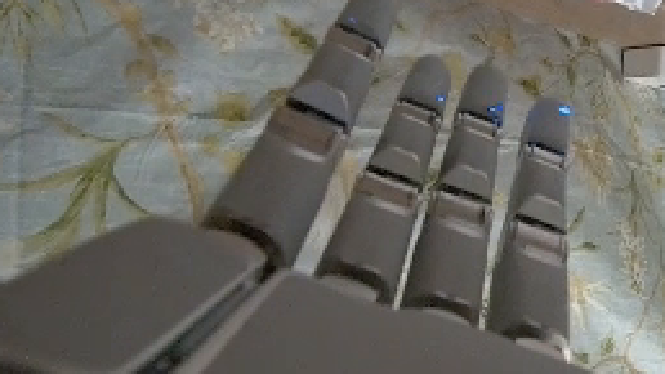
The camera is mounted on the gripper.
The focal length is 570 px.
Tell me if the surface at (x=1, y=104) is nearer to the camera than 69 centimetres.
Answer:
Yes.
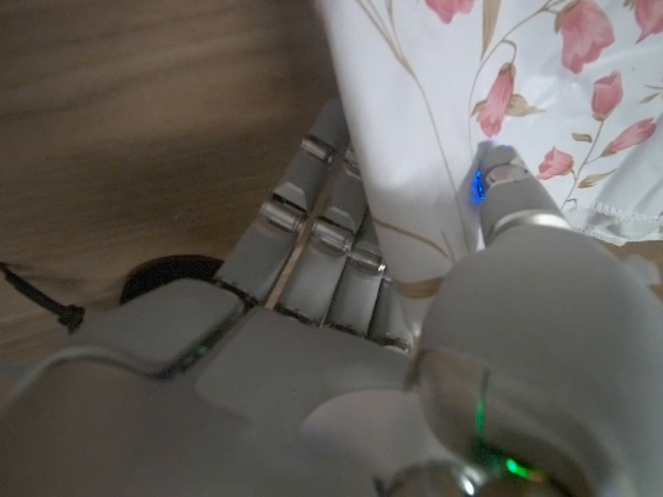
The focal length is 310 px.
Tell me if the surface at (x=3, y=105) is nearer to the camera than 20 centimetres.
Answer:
Yes.
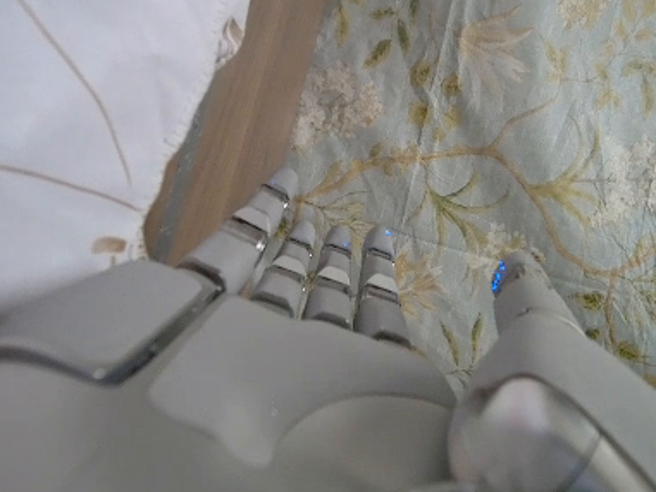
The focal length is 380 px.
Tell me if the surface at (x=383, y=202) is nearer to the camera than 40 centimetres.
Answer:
No.
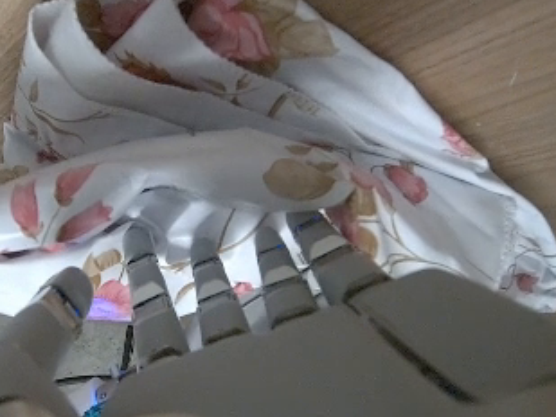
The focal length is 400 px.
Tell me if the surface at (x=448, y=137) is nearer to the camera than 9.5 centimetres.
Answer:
No.
